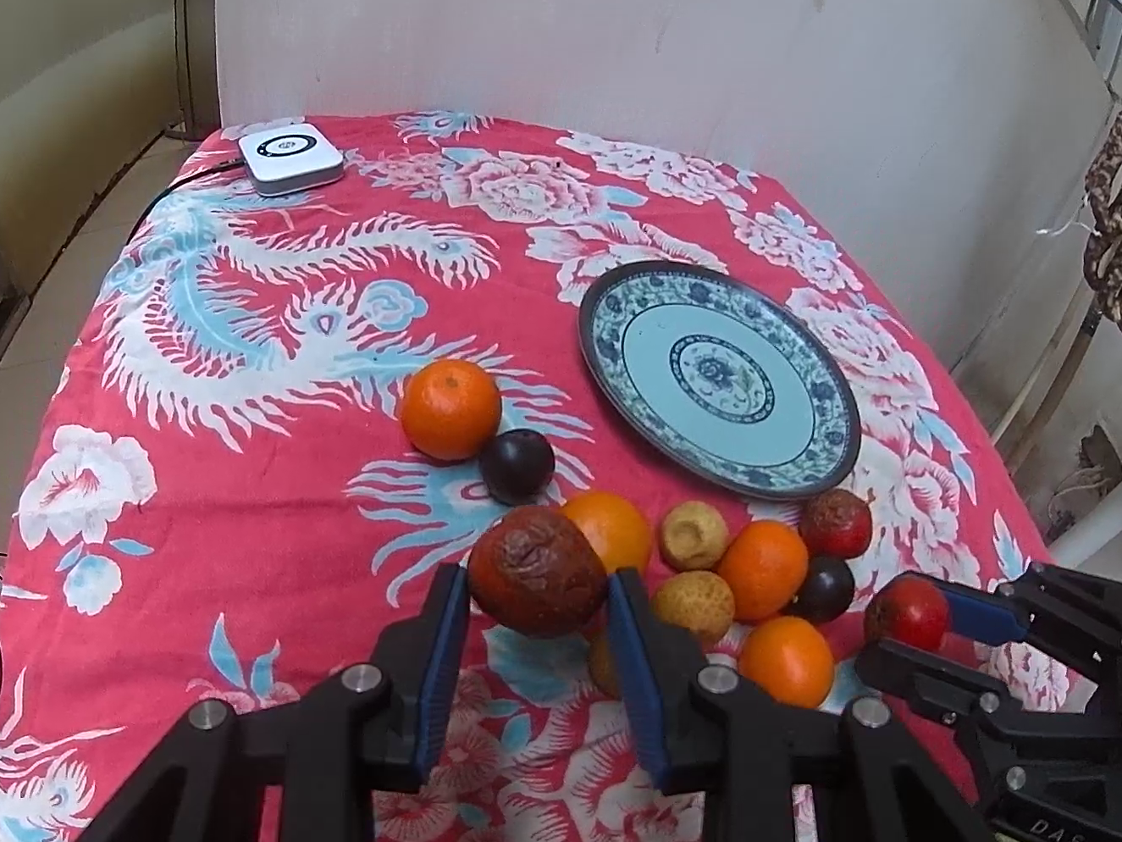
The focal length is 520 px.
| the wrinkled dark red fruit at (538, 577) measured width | 2.8 centimeters |
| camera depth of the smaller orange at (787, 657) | 13.4 centimeters |
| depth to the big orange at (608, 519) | 14.8 centimeters |
